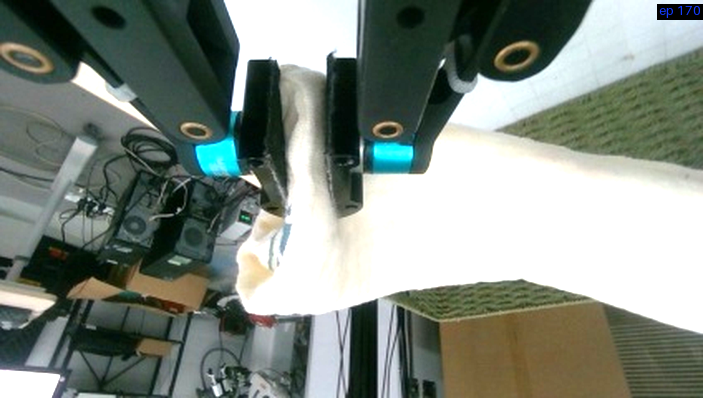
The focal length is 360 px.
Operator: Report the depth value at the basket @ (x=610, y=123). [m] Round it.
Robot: 0.3 metres
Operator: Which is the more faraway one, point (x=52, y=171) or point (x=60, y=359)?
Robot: point (x=60, y=359)
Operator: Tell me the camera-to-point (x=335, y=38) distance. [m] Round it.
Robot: 0.3 metres
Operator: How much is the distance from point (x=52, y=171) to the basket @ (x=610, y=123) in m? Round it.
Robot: 2.1 metres
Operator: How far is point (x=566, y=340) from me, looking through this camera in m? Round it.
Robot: 1.6 metres
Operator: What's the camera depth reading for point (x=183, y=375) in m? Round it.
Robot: 2.9 metres
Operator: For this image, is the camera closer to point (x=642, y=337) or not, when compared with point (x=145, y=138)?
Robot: nope
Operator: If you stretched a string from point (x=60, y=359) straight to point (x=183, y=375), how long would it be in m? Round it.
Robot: 0.9 metres
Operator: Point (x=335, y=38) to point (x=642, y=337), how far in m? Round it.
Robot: 2.6 metres
